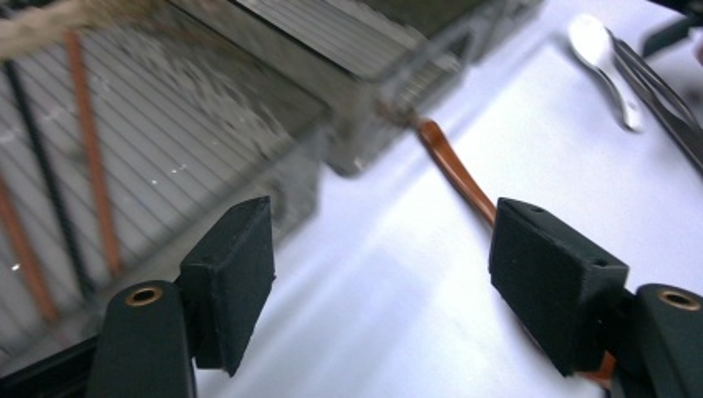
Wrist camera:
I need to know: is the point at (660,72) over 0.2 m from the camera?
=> yes
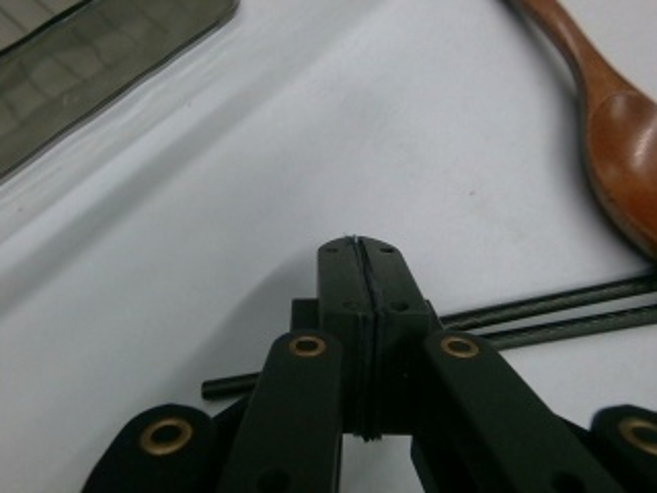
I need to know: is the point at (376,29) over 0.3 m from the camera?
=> no
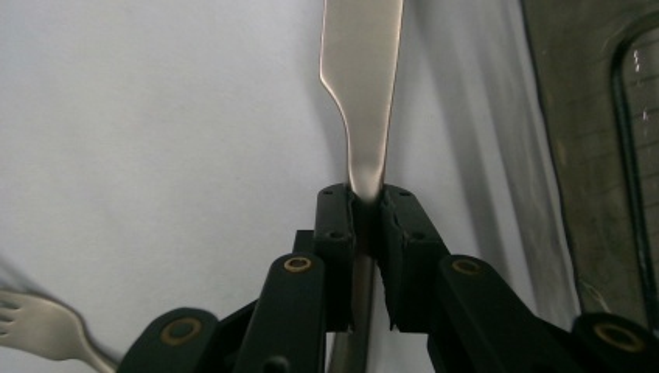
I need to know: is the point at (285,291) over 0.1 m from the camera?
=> no
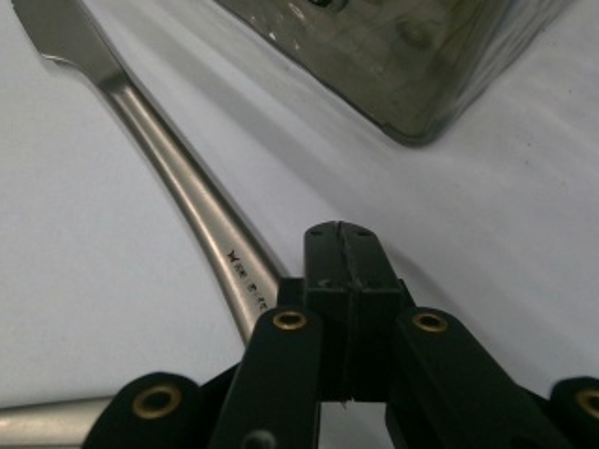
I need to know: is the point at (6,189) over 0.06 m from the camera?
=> yes
